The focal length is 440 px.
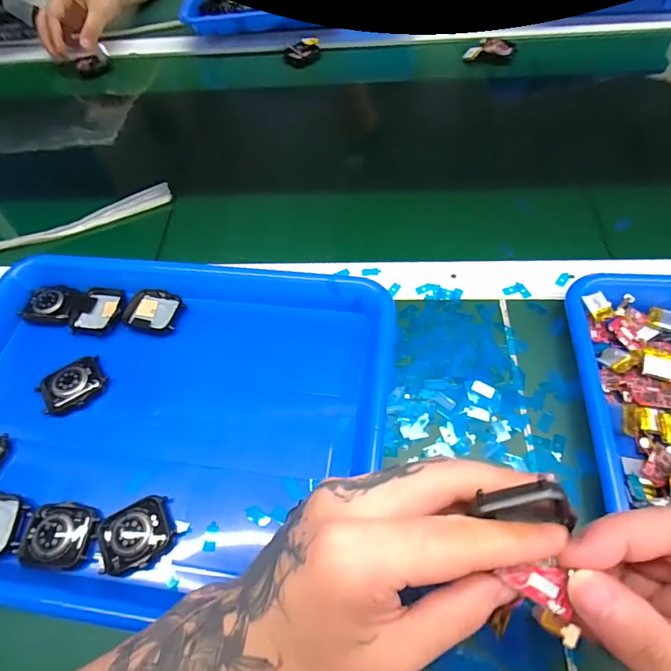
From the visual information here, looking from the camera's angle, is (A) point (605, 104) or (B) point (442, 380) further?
(A) point (605, 104)

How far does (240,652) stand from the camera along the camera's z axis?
16.5 cm

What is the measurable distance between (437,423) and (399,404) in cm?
3.0

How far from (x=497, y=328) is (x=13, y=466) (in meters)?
0.374

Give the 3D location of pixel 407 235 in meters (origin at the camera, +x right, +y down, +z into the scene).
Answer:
(0.074, -0.104, 0.455)

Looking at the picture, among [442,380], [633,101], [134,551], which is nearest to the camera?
[134,551]

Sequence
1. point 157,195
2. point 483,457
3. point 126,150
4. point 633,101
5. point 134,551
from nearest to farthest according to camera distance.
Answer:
point 134,551, point 483,457, point 157,195, point 126,150, point 633,101

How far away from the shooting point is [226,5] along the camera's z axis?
59.8 centimetres

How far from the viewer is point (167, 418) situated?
32.9cm

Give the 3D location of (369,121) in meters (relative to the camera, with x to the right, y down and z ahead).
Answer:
(0.083, -0.514, 1.058)

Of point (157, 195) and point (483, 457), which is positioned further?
point (157, 195)

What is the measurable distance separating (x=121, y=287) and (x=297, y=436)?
0.686ft

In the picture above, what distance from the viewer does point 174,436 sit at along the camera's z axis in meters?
0.320

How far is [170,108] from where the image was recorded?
114.1 centimetres

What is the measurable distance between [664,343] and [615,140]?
5.744ft

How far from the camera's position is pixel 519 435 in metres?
0.307

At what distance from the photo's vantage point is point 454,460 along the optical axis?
0.177 m

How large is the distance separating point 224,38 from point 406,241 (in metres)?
0.425

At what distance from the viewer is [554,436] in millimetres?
305

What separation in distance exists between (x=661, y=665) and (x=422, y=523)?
89mm

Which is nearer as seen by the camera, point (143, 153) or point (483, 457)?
point (483, 457)

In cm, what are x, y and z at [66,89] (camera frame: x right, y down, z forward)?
(-42.4, -38.9, 69.5)

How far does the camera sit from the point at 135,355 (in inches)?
13.93
